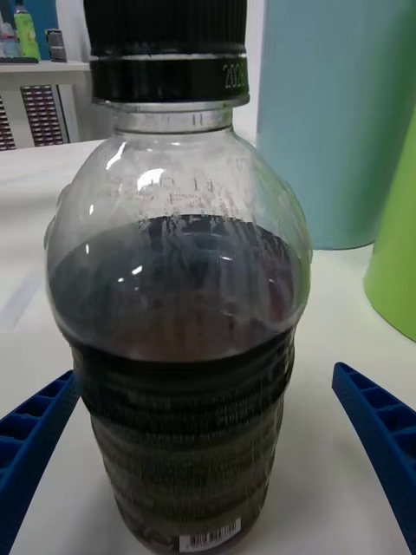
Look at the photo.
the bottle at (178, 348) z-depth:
2.7 inches
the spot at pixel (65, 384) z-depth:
5.0 inches
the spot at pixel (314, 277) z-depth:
12.0 inches
